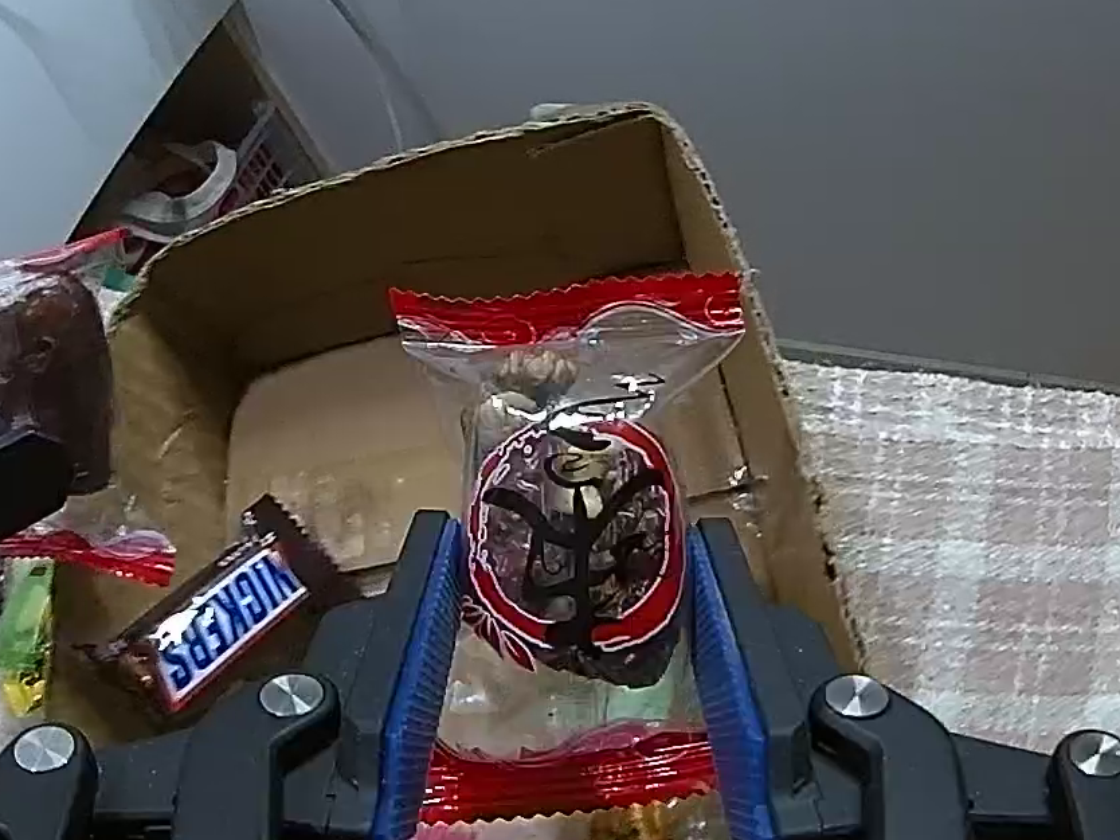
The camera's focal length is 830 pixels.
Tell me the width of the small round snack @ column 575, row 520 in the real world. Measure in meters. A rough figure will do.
About 0.03m across.

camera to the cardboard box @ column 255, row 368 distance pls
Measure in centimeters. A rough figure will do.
It's roughly 26cm from the lens.

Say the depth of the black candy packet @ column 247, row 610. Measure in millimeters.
186mm, roughly.

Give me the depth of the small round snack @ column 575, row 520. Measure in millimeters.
The camera is 113mm from the small round snack @ column 575, row 520.

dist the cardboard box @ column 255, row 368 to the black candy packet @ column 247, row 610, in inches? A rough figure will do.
It's about 4in.

